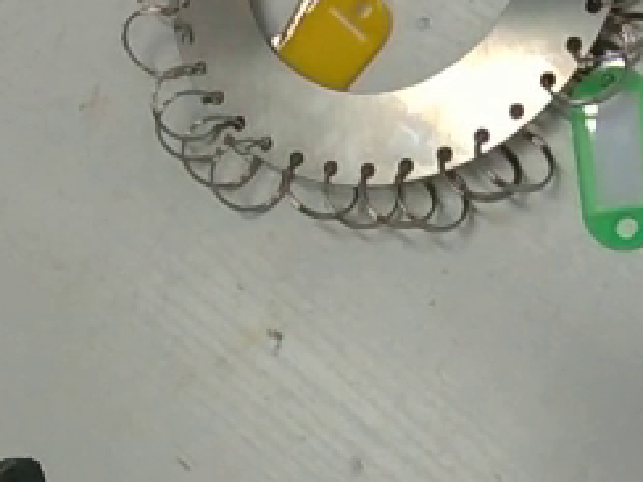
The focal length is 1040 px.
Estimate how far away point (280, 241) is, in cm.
31.3
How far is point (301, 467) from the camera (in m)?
0.309
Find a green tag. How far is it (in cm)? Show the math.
Position in the image: (620, 138)
Endpoints: (611, 66), (629, 247)
Size in pixels = √((629 − 611)² + (247 − 66)²) = 182 px
True size ≈ 4.8 cm
Depth = focal length × true size ÷ size in pixels = 1040 × 4.8 ÷ 182 = 27.4 cm
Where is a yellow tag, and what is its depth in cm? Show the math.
Position in the image: (343, 27)
Endpoints: (311, 11), (370, 60)
Size in pixels = √((370 − 311)² + (60 − 11)²) = 77 px
True size ≈ 2.3 cm
Depth = focal length × true size ÷ size in pixels = 1040 × 2.3 ÷ 77 = 31.1 cm
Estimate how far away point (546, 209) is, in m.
0.286
